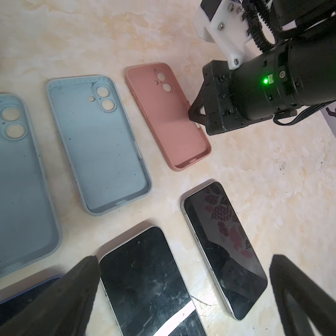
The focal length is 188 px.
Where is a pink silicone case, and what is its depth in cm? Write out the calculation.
Pixel: (168, 116)
Edges: (142, 64), (194, 163)
Span in pixels = sqrt((194 - 142)^2 + (163 - 64)^2) = 112 px
Physical span ≈ 15.9 cm
Distance from the camera = focal length * physical span / span in pixels = 188 * 15.9 / 112 = 26.7 cm
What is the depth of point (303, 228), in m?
0.33
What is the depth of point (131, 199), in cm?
21.0
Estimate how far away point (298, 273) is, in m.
0.08
